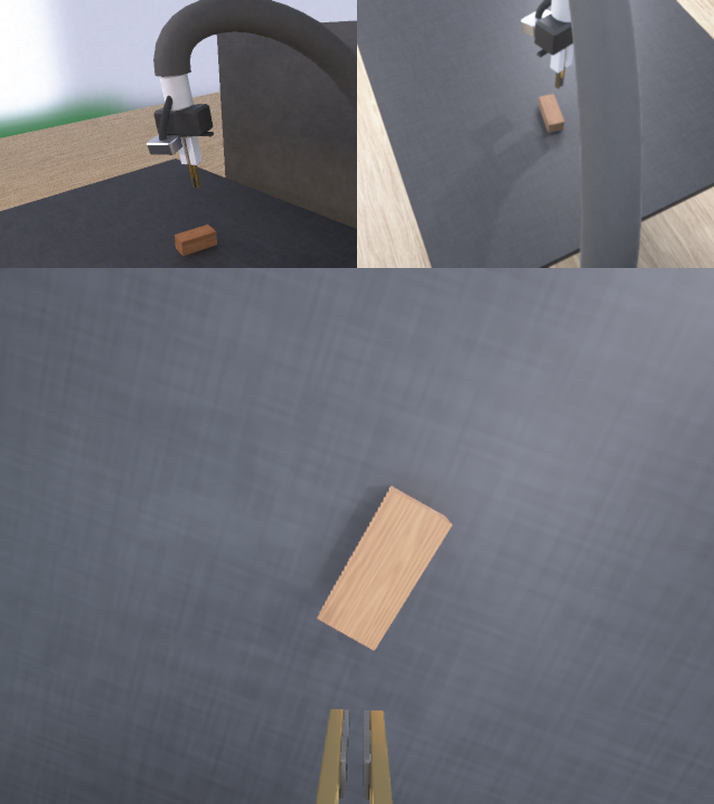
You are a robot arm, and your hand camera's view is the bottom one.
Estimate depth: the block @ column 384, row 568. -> 19.6cm.
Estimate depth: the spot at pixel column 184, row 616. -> 24.7cm.
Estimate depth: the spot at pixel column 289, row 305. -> 20.6cm.
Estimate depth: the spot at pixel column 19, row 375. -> 22.9cm.
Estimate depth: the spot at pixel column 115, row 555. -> 24.4cm.
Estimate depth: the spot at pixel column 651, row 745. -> 23.1cm.
